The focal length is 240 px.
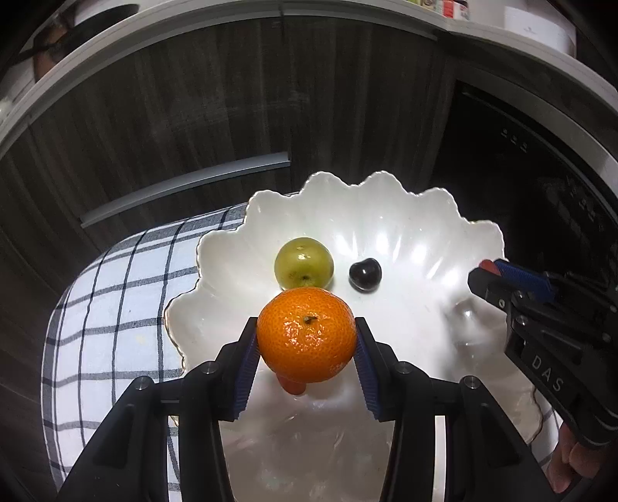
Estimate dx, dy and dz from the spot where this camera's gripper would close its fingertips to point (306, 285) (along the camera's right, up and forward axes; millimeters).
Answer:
(1, 18, 54)

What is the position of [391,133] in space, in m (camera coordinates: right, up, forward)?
(0.211, 0.325, 0.499)

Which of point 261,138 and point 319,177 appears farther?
point 261,138

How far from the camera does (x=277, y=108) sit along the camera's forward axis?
398 mm

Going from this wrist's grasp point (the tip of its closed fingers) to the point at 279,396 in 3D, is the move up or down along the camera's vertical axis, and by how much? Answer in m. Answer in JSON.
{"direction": "down", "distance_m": 0.062}

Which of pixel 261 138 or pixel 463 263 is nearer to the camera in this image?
pixel 463 263

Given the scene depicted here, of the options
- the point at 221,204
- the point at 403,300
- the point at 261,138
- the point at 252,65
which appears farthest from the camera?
the point at 221,204

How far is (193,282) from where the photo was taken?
0.223m

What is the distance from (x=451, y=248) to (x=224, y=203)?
497mm

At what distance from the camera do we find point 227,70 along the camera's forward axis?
12.07 inches

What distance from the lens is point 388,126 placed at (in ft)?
1.580

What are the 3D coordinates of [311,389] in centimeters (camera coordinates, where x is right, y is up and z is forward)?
(0.4, -9.4, 15.9)

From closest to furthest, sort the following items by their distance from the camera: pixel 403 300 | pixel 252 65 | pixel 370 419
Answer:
pixel 370 419 < pixel 403 300 < pixel 252 65

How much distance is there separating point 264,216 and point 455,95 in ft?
1.825

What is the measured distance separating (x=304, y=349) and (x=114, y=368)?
215 mm

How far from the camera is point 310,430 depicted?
138mm

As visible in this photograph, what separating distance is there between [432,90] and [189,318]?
664 mm

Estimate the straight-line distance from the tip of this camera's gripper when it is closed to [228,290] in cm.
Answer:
7.9

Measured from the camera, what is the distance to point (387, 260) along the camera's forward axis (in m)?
0.225

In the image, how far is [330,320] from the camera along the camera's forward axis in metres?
0.094

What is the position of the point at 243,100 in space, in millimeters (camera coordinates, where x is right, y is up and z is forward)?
(-119, 313, 366)

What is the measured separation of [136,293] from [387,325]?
0.848 feet

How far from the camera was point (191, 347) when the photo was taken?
0.134 metres

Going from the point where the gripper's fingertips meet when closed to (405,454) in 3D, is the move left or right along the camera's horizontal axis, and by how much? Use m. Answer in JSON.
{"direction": "right", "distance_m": 0.024}

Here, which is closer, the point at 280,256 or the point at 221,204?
the point at 280,256

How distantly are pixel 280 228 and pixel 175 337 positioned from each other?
0.424ft

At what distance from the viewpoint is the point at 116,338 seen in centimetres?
18.0
